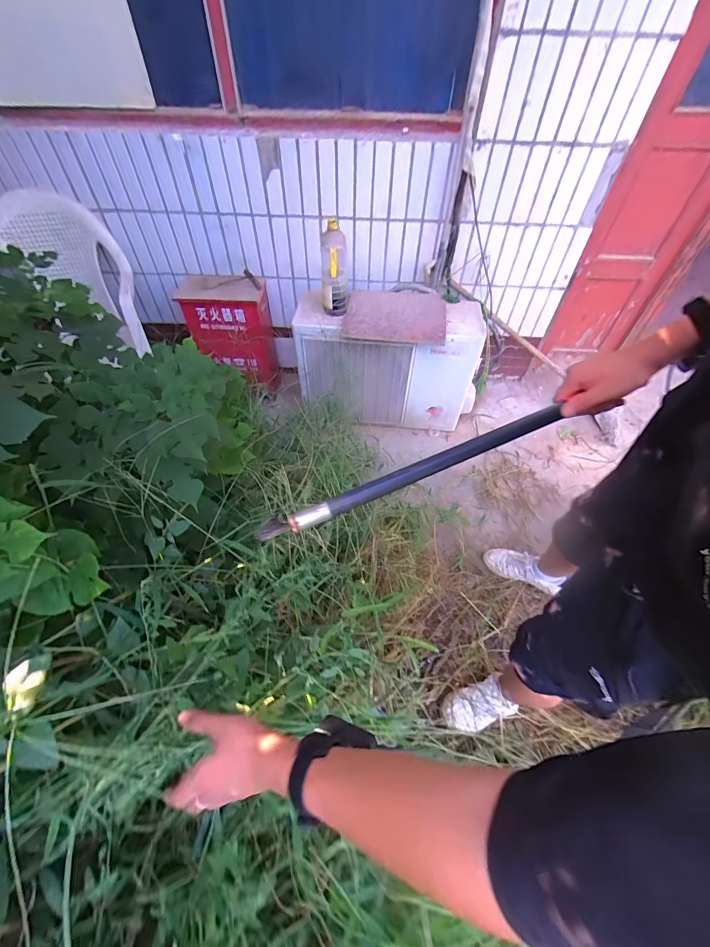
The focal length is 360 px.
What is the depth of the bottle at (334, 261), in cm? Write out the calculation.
Endpoints: (332, 217), (337, 316)
Actual span ≈ 36.8 cm
Span in pixels = √((337 − 332)² + (316 − 217)²) = 99 px
Depth = focal length × actual span / span in pixels = 360 × 36.8 / 99 = 133.8 cm
